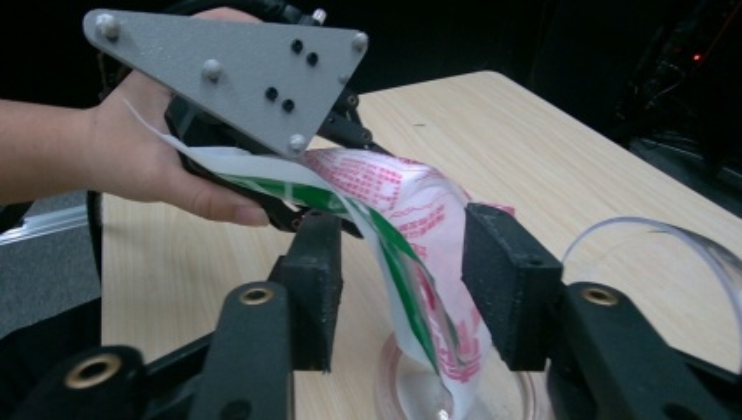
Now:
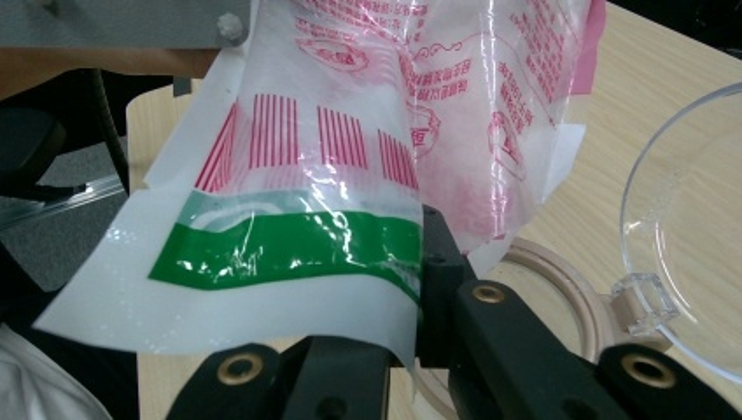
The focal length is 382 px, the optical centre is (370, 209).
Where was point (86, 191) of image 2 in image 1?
[22, 227]
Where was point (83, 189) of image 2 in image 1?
[20, 225]
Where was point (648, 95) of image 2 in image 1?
[577, 184]
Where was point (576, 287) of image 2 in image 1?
hidden
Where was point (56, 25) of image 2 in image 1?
moved
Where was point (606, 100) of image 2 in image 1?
[544, 186]
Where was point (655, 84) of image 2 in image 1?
[582, 176]
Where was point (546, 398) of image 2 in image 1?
on the gripper
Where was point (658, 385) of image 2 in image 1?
on the gripper
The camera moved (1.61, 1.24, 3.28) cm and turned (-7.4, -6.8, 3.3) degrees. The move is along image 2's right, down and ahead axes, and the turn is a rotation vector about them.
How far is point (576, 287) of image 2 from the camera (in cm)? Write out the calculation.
In image 1: hidden, so can't triangulate
Depth ≈ 15.2 cm
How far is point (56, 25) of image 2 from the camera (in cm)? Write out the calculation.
In image 1: it moved, so can't triangulate
Depth ≈ 7.4 cm
